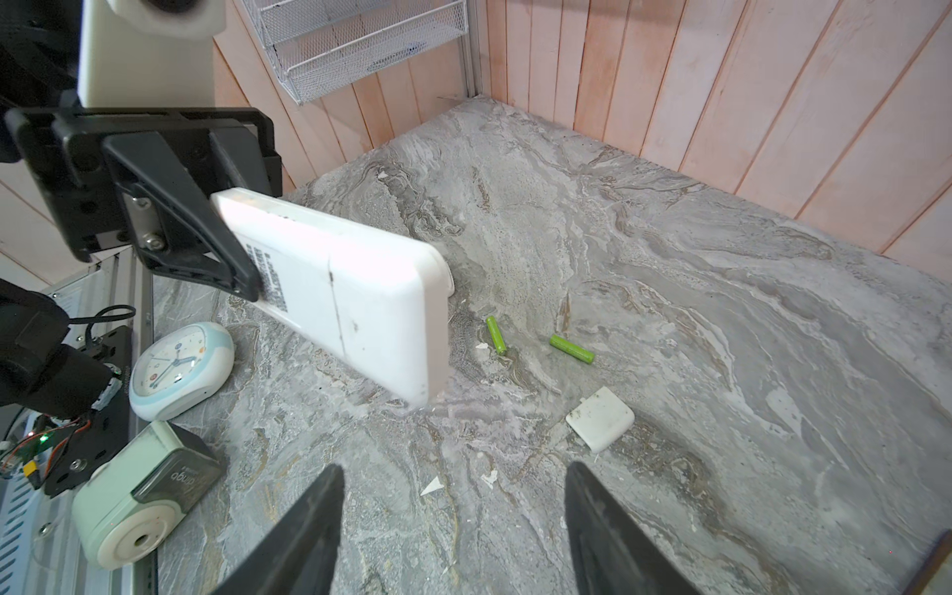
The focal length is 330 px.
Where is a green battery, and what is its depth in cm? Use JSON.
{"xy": [497, 333], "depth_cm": 34.8}
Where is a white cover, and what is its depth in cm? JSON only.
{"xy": [601, 417], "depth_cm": 28.3}
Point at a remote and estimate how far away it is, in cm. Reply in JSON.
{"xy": [350, 288], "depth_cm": 10.8}
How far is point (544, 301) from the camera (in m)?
0.373
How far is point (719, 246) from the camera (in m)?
0.378
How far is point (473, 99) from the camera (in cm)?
73.6
